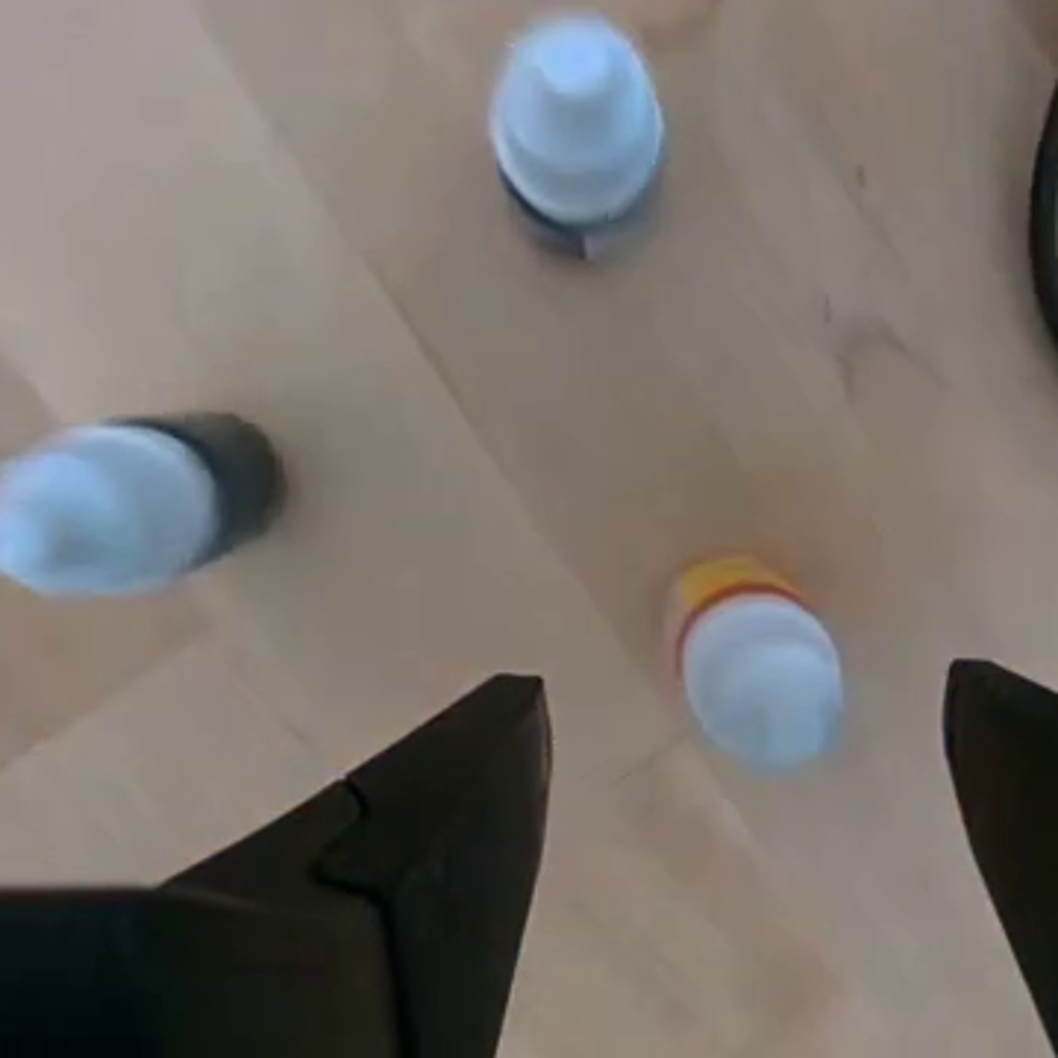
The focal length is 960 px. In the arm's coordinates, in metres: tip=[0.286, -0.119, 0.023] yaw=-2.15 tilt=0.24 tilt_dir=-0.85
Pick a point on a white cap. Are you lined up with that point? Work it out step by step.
White cap: pixel (574, 98)
Going straight down, the gripper lands at: (752, 694)
Offset right in the image ≈ -0.019 m
Offset up in the image ≈ 0.060 m
Image right, in the arm's axes = (cos(yaw), sin(yaw)) = (cos(-2.15), sin(-2.15)) = (-0.547, -0.837)
Image up, in the arm's axes = (-sin(yaw), cos(yaw)) = (0.837, -0.547)
Move = offset right × image right + offset up × image up = -0.019 × (-0.547, -0.837) + 0.060 × (0.837, -0.547) = (0.061, -0.017) m
Goal = tip + move = (0.286, -0.119) + (0.061, -0.017) = (0.347, -0.136) m
Distance to move = √(0.061² + (-0.017)²) = 0.063 m
Lined up (within 0.02 m)? 0.063 ≥ 0.02, so no
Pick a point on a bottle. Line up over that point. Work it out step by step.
Bottle: pixel (130, 501)
Going straight down, the gripper lands at: (752, 694)
Offset right in the image ≈ -0.064 m
Offset up in the image ≈ 0.023 m
Image right, in the arm's axes = (cos(yaw), sin(yaw)) = (cos(-2.15), sin(-2.15)) = (-0.547, -0.837)
Image up, in the arm's axes = (-sin(yaw), cos(yaw)) = (0.837, -0.547)
Move = offset right × image right + offset up × image up = -0.064 × (-0.547, -0.837) + 0.023 × (0.837, -0.547) = (0.054, 0.041) m
Goal = tip + move = (0.286, -0.119) + (0.054, 0.041) = (0.340, -0.078) m
Distance to move = √(0.054² + 0.041²) = 0.068 m
Lined up before the move (within 0.02 m)? 0.068 ≥ 0.02, so no
